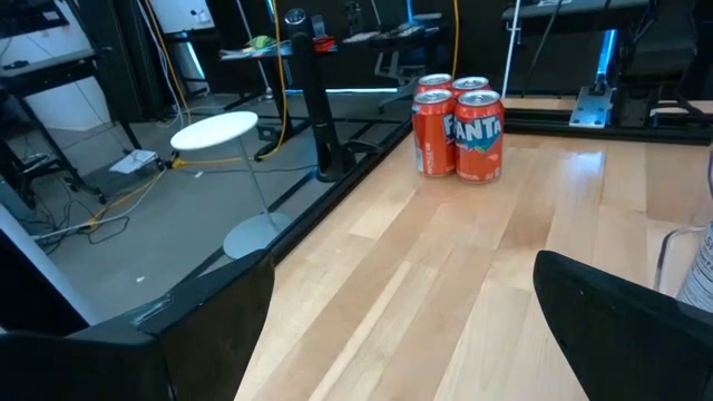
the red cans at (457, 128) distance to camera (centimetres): 51
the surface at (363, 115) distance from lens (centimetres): 360
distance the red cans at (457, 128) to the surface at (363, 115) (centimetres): 319
